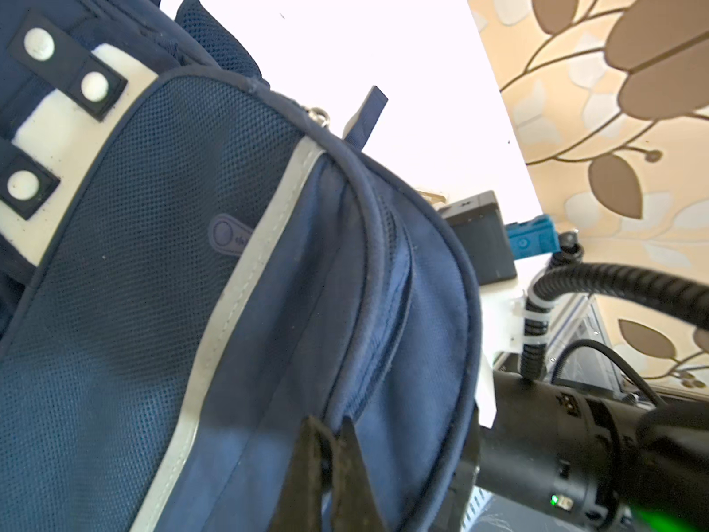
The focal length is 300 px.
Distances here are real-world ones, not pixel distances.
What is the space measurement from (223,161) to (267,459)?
11.0cm

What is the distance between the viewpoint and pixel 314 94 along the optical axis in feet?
1.053

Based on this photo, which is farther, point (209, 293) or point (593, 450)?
point (593, 450)

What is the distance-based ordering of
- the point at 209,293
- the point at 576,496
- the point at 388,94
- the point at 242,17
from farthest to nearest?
the point at 388,94 → the point at 242,17 → the point at 576,496 → the point at 209,293

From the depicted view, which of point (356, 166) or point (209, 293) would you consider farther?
point (209, 293)

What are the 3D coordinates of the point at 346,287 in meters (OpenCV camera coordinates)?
(-0.003, 0.006, 0.095)

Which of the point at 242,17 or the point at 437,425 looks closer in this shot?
the point at 437,425

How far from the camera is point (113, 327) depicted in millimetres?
130

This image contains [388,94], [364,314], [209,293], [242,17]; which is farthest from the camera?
[388,94]

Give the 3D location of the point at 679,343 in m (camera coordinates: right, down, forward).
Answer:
(0.561, 0.126, 0.568)

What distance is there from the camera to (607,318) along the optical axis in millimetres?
631

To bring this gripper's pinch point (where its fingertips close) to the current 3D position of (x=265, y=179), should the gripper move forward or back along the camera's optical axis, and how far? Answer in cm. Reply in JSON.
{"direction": "forward", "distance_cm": 1.9}

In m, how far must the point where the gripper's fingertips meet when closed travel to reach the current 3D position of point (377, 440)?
0.019

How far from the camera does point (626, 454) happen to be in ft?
0.462

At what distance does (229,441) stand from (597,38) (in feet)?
2.036

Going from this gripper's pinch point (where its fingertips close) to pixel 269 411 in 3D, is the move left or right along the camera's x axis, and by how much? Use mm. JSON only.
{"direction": "left", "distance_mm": 24}

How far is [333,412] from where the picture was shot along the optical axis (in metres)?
0.087

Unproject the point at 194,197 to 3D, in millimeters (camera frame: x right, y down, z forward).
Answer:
(-70, -28, 124)

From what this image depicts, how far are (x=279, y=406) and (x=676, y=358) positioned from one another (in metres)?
0.772

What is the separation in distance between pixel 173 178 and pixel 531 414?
0.649ft

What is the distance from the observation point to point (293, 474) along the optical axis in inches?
2.70

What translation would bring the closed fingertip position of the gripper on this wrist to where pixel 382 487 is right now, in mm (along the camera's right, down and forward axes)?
(18, 19, 7)

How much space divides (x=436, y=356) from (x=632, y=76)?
1.807 feet

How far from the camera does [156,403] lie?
0.418ft

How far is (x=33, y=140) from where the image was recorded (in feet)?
0.468

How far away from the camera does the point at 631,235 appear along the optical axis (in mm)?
526
